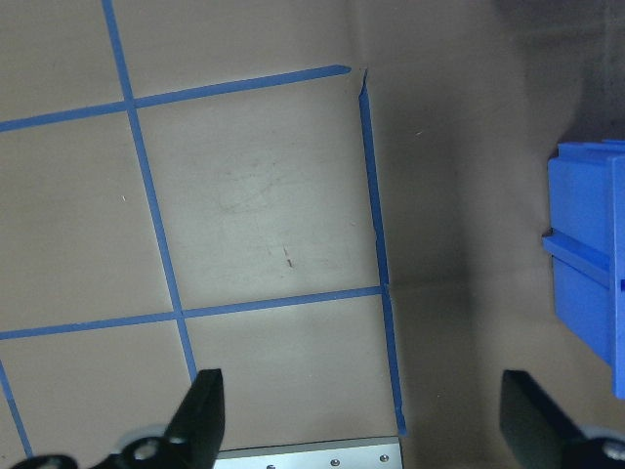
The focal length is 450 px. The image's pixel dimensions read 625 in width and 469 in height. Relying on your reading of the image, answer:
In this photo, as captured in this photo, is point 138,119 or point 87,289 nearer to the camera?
point 138,119

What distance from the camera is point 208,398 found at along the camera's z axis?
0.13m

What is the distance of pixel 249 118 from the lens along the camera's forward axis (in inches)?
18.37

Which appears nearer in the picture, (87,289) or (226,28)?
(226,28)

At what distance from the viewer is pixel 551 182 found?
1.501 feet

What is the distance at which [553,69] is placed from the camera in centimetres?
43.9

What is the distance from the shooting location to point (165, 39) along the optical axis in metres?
0.45

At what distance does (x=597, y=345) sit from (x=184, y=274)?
0.42 metres

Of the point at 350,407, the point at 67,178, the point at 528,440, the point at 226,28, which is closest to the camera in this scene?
the point at 528,440

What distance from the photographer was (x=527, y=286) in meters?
0.49

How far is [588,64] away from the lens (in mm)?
436

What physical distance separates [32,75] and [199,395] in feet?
1.57

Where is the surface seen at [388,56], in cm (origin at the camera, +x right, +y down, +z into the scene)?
(7.0, -17.6, 44.5)

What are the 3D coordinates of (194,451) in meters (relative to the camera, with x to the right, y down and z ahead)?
(-0.031, 0.056, 0.116)

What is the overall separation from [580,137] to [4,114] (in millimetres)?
599

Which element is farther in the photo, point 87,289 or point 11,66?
point 87,289

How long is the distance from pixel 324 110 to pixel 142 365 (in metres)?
0.37

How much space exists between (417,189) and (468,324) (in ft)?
0.55

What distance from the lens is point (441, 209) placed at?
0.48 metres

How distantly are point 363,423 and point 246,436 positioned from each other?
146 mm

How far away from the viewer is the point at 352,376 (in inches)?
20.96

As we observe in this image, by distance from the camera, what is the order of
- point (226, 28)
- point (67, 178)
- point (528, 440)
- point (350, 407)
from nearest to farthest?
point (528, 440)
point (226, 28)
point (67, 178)
point (350, 407)

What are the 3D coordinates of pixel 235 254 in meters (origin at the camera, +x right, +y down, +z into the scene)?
(-0.090, 0.022, 0.503)
